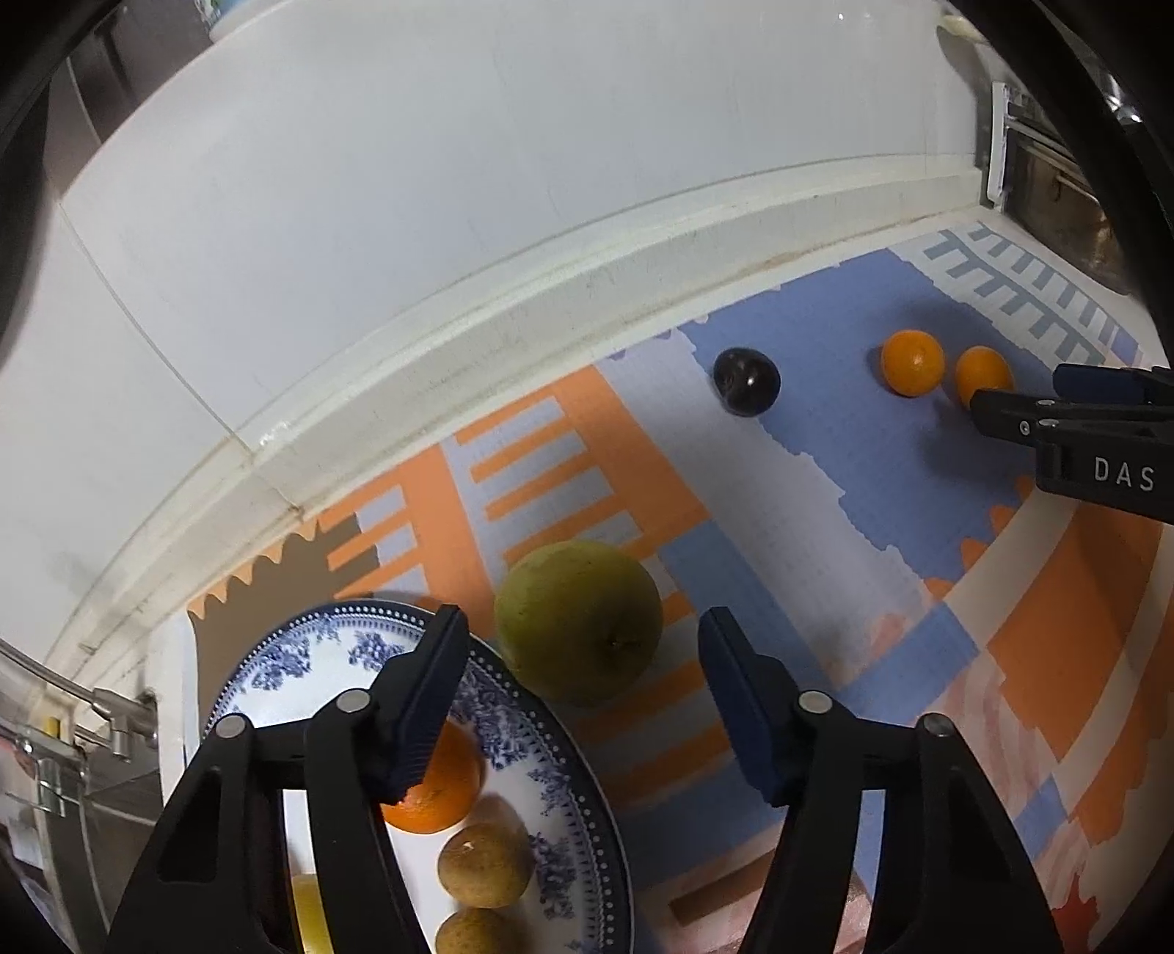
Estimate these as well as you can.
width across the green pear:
4.7 cm
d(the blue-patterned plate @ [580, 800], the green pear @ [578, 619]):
5.5 cm
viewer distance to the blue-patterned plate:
10.7 cm
